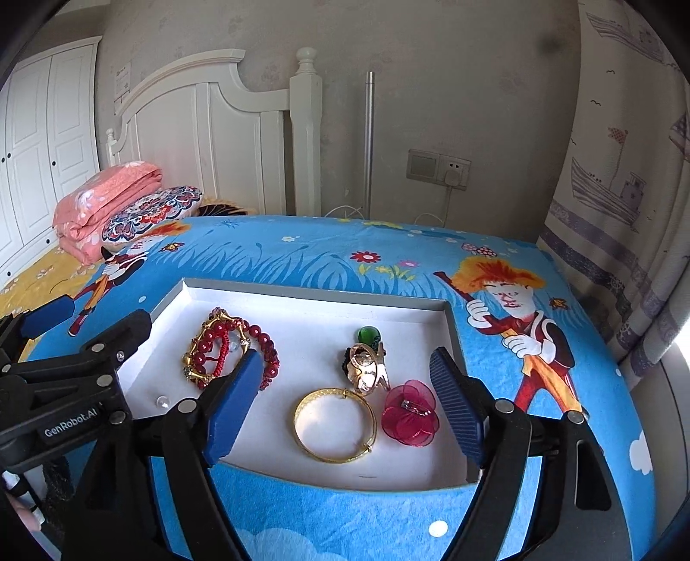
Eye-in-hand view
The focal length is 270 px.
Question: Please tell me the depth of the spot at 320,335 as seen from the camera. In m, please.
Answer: 0.24 m

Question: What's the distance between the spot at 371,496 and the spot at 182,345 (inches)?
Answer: 8 in

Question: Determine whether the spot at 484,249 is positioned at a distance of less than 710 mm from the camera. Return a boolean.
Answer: true

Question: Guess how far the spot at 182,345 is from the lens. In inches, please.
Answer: 9 in

